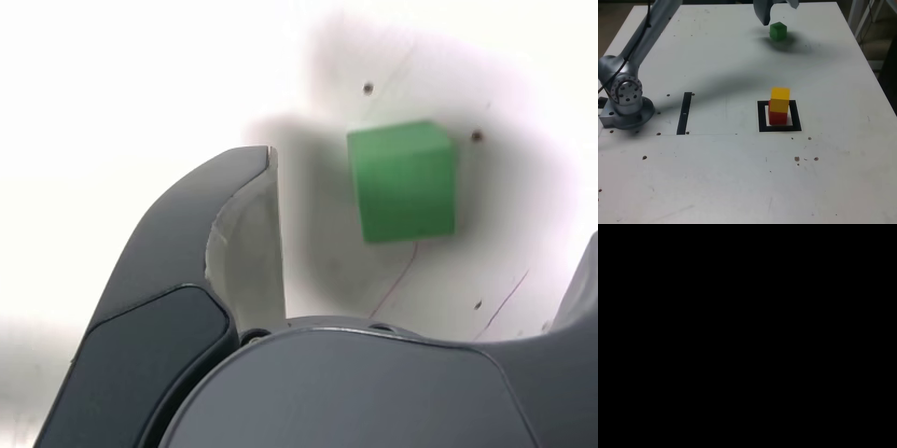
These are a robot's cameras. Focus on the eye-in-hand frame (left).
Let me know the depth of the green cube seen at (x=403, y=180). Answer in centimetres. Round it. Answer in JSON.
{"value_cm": 18}

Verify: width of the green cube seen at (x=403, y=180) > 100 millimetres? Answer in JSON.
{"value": false}

